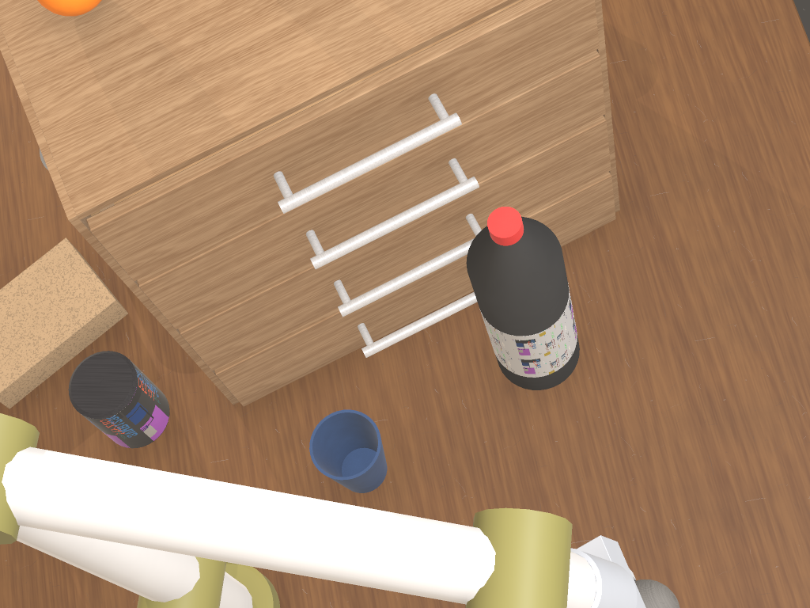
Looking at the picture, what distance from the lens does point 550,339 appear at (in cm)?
136.7

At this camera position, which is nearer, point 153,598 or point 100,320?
point 153,598

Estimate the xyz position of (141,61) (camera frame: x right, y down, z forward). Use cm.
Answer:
(-21.8, -20.1, 117.4)

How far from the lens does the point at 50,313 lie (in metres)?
1.58

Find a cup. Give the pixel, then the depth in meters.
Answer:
(350, 450), 1.488 meters

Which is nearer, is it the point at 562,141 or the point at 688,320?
the point at 562,141

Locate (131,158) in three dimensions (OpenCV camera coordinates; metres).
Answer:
(-0.219, -0.116, 1.139)

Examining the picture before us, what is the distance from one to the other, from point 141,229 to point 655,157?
2.115 ft

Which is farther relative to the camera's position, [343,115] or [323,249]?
[323,249]

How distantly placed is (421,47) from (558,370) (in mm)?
439

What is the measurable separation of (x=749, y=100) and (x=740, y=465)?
0.42m

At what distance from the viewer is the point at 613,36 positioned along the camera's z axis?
1.63m

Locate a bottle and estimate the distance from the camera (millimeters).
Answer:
(524, 299), 1270 millimeters

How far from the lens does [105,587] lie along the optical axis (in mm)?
1485

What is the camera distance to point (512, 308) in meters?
1.28

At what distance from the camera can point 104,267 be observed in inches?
64.39

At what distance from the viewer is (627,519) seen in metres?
1.42

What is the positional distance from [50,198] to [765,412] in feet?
2.81

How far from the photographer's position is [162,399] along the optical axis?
1528mm
